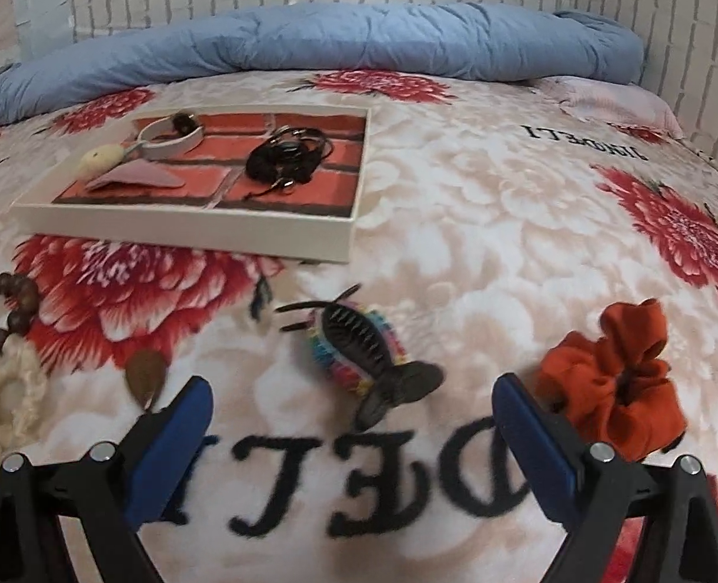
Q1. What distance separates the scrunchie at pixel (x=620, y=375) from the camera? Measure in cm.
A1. about 14.4cm

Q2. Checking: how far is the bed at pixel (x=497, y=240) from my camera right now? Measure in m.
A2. about 0.256m

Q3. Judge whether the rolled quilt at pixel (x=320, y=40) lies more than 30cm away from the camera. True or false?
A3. true

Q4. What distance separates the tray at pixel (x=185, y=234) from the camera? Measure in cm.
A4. about 23.0cm

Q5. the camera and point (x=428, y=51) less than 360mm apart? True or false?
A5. false

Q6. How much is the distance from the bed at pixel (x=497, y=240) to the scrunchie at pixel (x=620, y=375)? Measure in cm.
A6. about 14.1cm

